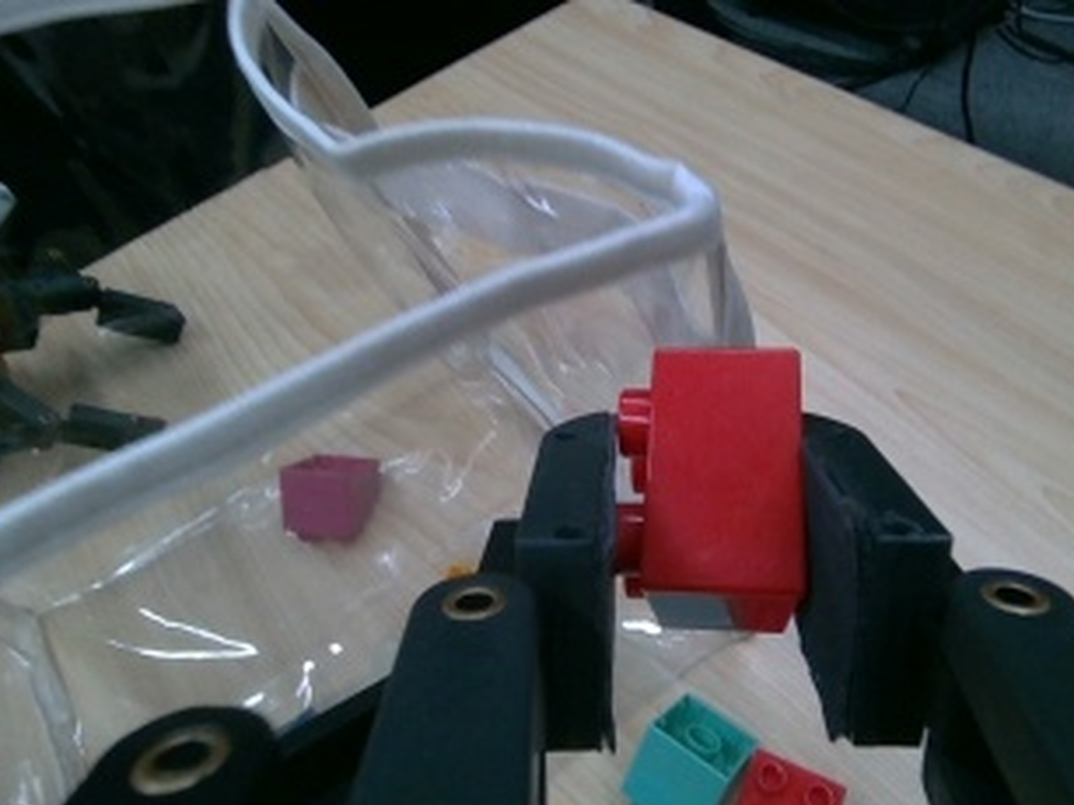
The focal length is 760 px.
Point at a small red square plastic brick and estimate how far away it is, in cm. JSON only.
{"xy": [330, 481], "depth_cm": 32.5}
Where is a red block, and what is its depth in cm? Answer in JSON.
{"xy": [711, 425], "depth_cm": 10.1}
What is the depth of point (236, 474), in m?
0.37
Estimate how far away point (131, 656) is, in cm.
31.9
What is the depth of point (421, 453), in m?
0.36
